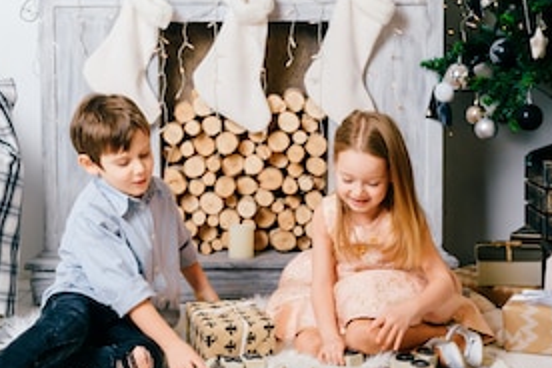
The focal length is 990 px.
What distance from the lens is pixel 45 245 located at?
10.8 feet

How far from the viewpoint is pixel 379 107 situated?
332 cm

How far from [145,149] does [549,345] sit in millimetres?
1186

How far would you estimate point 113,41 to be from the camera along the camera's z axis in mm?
3198

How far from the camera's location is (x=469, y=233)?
3.75 m

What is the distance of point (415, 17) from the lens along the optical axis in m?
3.27

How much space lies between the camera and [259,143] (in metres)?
3.35

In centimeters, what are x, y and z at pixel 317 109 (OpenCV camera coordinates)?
(14, -25, 334)

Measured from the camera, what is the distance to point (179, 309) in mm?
2864

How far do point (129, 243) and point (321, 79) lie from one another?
3.40ft

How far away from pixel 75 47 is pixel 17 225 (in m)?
0.63

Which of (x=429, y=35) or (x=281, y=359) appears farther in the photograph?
(x=429, y=35)

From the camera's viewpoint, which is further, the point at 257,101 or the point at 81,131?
the point at 257,101

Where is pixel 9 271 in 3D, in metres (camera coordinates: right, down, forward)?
(-0.77, 0.25, 2.94)

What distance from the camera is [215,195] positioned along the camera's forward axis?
3.33 metres

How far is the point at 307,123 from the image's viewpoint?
3.36 meters

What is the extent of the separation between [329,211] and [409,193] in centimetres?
22

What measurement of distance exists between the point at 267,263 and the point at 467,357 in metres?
0.96

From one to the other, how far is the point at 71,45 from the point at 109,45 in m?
0.13

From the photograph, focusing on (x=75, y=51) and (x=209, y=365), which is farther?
(x=75, y=51)

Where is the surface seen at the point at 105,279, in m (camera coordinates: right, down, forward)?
(-0.41, 0.23, 2.45)
